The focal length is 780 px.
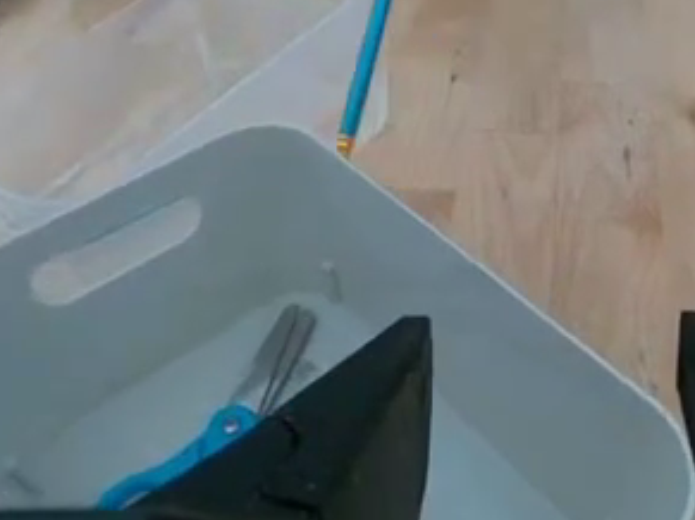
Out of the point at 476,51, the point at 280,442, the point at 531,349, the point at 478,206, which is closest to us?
the point at 280,442

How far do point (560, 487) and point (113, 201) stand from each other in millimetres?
166

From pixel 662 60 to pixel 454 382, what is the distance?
0.248 meters

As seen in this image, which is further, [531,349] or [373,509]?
[531,349]

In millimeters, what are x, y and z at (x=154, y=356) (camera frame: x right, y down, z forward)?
(-69, 35, 303)

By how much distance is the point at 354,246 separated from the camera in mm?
278

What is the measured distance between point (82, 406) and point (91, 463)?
0.070 feet

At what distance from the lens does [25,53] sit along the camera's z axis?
50.9cm

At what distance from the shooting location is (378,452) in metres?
0.076

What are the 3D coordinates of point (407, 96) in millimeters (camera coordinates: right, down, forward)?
(33, -89, 416)

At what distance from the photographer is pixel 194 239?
0.923ft

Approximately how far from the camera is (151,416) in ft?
0.969

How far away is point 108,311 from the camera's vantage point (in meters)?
0.277

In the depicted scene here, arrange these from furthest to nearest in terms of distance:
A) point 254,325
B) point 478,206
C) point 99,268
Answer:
point 478,206 → point 254,325 → point 99,268

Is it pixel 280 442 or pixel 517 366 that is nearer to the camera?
pixel 280 442

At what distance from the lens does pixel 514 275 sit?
31.6 cm

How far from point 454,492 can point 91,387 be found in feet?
0.436

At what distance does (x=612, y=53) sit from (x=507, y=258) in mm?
169

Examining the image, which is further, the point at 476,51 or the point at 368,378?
the point at 476,51

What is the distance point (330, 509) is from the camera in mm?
63

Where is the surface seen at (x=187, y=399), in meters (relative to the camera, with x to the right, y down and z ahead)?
(-0.056, 0.050, 0.297)

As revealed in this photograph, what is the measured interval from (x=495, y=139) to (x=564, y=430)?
19.6cm

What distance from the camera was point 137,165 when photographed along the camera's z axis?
1.343 feet
